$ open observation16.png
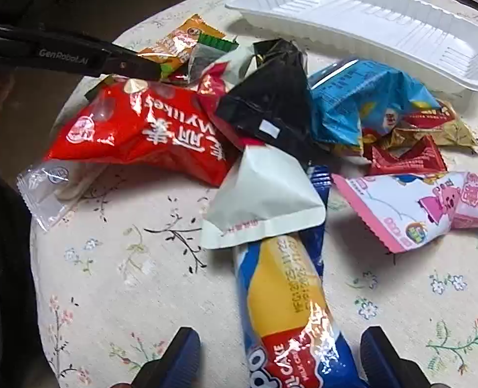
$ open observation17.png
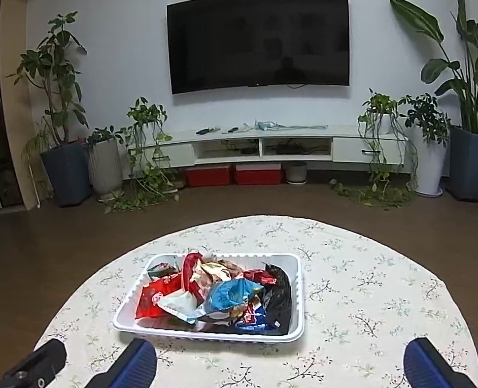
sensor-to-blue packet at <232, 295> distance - 0.36 m
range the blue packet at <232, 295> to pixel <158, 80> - 2.25 m
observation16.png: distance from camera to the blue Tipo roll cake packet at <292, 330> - 0.09 m
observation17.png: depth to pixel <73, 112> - 2.29 m
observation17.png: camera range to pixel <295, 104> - 2.23 m
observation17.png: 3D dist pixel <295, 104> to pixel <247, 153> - 0.54 m
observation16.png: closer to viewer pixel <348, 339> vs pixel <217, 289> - pixel <348, 339>
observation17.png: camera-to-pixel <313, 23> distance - 1.90 m
